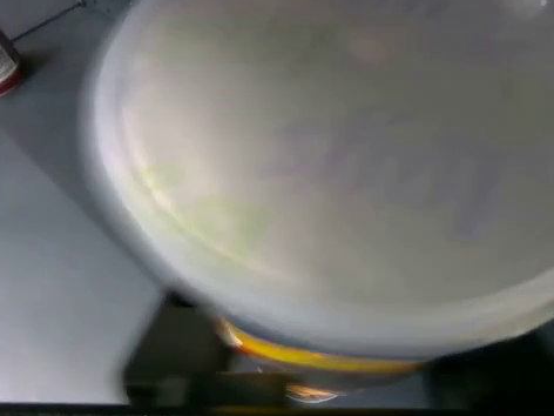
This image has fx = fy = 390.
From the viewpoint, the point at [68, 174] is farther than the point at [106, 384] by approximately 3.3 inches.
Straight-line distance, the point at [68, 174] to the point at [78, 20]: 8.1 inches.
The point at [149, 269] has a depth from the camera of 10.4 inches.
Measured from the camera, the point at [0, 223] is 11.3 inches away.
Measured from the camera, the point at [78, 20] is 16.2 inches away.
The distance from the camera to the point at [41, 378] is 9.0 inches.
From where the picture was taken, the point at [54, 227] is about 11.2 inches away.
